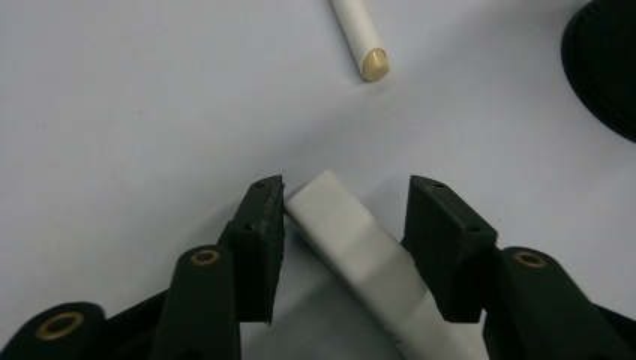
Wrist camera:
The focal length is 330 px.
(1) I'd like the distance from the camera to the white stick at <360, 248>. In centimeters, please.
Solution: approximately 9.9 centimeters
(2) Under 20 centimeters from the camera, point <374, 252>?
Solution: yes
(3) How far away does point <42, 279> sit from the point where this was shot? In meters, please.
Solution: approximately 0.111 meters
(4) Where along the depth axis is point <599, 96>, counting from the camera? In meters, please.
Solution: approximately 0.136 meters
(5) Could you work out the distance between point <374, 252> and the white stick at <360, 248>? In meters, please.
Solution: approximately 0.004 meters
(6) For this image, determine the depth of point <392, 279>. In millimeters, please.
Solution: approximately 94 millimeters
